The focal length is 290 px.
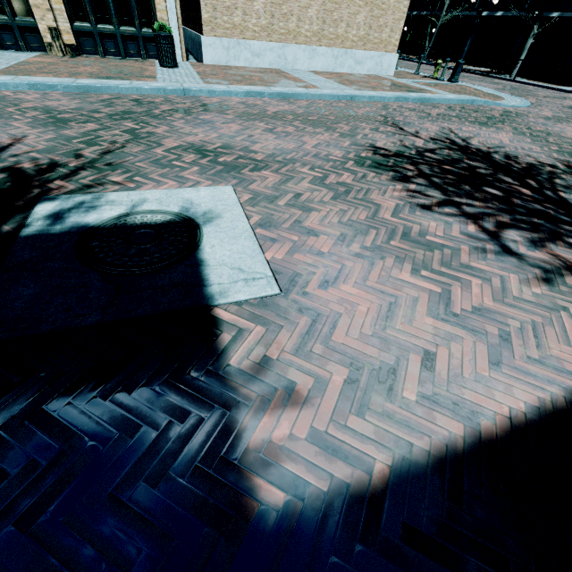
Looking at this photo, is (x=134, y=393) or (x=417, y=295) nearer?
(x=134, y=393)

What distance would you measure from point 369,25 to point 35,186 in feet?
51.8

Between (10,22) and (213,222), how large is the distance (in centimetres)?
1359

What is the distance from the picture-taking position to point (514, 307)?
2.40 metres

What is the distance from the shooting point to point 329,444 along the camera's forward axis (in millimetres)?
1485

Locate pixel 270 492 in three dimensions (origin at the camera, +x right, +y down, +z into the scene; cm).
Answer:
(-7, 95, 131)

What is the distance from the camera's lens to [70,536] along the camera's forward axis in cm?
115

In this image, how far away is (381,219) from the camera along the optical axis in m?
3.34

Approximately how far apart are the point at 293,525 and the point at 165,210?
2.93 metres

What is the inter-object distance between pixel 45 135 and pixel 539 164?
874 cm

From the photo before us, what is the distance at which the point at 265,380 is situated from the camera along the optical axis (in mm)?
1722

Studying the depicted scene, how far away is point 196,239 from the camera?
2730 millimetres

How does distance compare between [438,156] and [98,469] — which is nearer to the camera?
[98,469]

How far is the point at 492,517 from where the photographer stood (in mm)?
1314

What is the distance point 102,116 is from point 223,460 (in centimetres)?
664

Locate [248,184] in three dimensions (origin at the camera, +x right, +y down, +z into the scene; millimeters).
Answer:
(-499, -1333, 3758)

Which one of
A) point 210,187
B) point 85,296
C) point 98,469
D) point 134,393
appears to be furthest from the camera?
point 210,187

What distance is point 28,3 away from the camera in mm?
9516

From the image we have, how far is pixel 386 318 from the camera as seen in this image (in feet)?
7.15

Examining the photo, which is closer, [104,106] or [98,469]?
[98,469]

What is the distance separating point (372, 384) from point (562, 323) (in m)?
1.80

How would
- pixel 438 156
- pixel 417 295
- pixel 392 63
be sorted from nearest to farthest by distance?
pixel 417 295 < pixel 438 156 < pixel 392 63

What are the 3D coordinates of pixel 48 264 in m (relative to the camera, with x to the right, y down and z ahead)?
(-1.91, -0.18, 2.31)
